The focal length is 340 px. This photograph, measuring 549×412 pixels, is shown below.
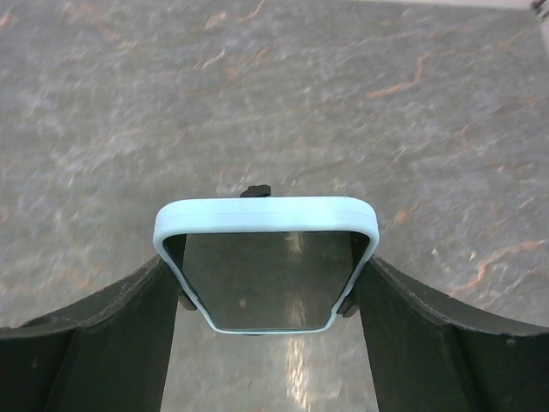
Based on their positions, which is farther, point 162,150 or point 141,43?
point 141,43

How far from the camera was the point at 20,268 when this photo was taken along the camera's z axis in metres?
0.352

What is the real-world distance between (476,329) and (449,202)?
1.313ft

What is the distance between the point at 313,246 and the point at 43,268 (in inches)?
13.88

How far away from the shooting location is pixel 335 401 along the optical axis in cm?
34.3

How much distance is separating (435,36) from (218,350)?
51.4cm

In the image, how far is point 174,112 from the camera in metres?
0.421

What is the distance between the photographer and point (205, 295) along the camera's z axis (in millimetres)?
155

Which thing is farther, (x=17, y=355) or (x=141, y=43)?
(x=141, y=43)

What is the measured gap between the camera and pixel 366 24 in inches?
19.29

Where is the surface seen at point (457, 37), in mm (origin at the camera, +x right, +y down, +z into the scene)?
(271, -250, 500)

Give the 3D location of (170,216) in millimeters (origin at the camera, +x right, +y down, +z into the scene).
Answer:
(-33, 3, 108)

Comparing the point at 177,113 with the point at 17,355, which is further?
the point at 177,113

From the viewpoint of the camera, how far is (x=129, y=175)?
392 mm

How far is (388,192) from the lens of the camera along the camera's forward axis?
0.416 meters

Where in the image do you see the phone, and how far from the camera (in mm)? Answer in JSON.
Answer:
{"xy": [267, 217], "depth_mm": 106}

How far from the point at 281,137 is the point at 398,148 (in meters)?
0.150

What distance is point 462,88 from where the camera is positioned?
47.3 cm
